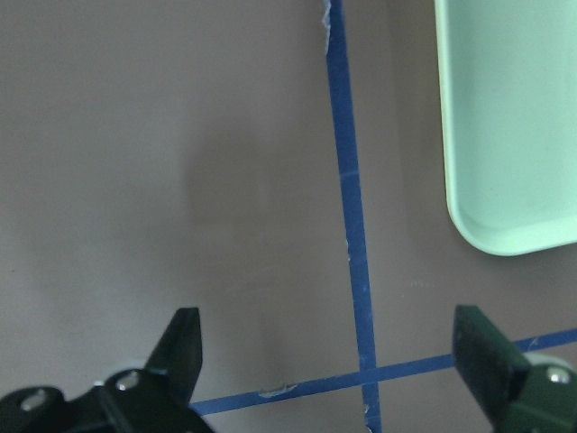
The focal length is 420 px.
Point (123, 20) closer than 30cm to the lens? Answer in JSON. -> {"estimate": true}
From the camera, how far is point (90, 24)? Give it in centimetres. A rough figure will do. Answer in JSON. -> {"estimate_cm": 17}
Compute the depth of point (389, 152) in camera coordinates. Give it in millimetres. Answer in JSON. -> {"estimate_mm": 203}
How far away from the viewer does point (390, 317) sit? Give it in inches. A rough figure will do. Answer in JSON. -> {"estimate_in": 9}
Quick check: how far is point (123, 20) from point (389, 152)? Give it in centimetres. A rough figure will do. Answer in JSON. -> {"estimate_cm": 13}
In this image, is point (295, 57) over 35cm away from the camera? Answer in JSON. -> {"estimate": false}
